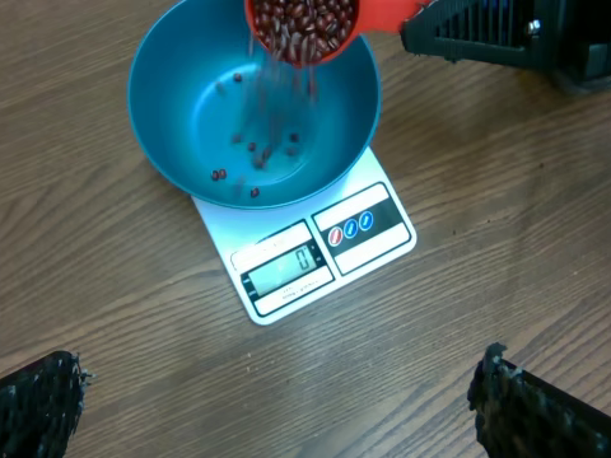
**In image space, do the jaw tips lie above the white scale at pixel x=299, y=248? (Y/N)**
N.

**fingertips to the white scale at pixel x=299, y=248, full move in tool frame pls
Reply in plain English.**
Move the gripper 1.4 cm right, 8.8 cm down and 22.2 cm forward.

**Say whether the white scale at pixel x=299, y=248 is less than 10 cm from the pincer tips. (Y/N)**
N

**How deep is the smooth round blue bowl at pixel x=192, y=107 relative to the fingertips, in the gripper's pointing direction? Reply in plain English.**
27.1 cm or so.

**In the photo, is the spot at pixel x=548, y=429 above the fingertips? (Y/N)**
N.

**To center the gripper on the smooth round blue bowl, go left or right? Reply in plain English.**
I'd say left.

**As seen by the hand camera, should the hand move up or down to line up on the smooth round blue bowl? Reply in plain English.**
Should be up.

